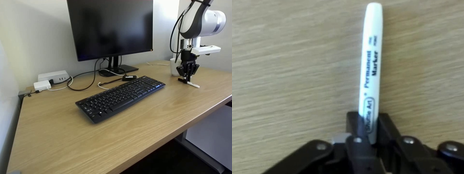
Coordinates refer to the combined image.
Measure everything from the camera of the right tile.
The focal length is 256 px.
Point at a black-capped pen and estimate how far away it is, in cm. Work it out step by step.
Position in the image: (371, 66)
Opposite edges: (360, 72), (380, 73)
Size in pixels = sqrt((380 - 360)^2 + (73 - 72)^2) = 20 px
Actual size ≈ 1.2 cm
Depth = focal length * actual size / size in pixels = 256 * 1.2 / 20 = 15.4 cm
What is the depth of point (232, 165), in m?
0.177
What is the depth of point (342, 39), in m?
0.156
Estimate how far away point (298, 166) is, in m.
0.105
